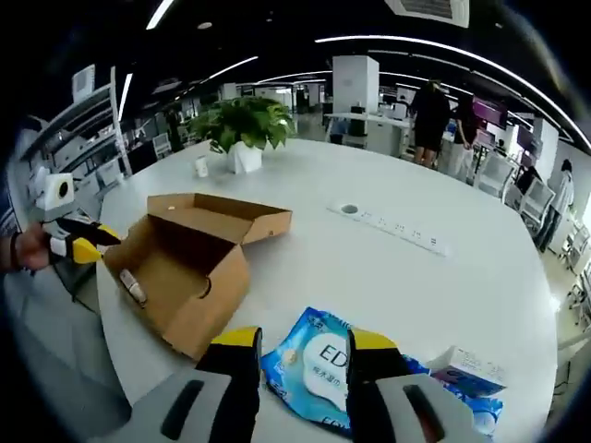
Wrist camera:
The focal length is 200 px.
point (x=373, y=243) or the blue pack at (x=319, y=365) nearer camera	the blue pack at (x=319, y=365)
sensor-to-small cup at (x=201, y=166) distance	67.6 centimetres
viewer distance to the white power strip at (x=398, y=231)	39.4 centimetres
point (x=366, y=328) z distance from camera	23.7 centimetres
